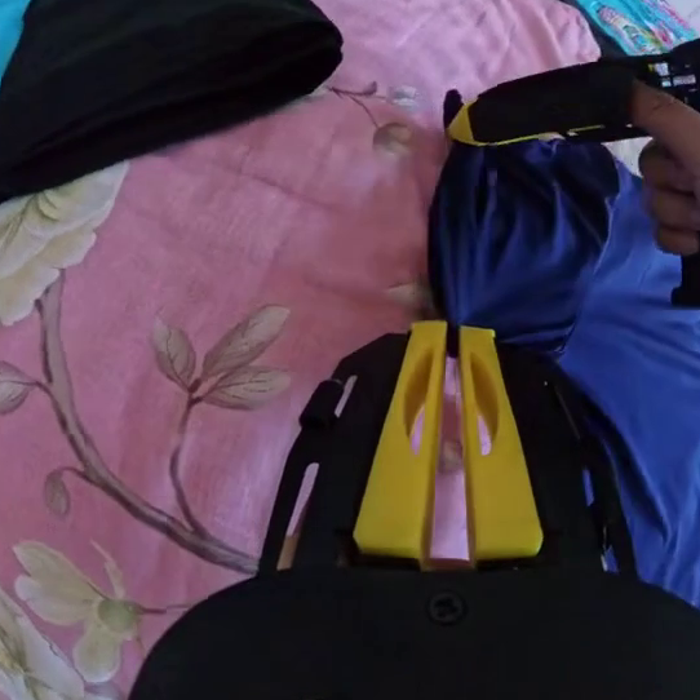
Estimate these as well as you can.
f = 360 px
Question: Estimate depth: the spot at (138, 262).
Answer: 17.7 centimeters

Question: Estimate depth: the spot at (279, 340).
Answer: 17.8 centimeters

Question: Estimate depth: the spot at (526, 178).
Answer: 20.2 centimeters

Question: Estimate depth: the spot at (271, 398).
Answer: 16.9 centimeters

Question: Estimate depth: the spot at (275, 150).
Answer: 19.9 centimeters

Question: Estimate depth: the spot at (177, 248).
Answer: 18.3 centimeters

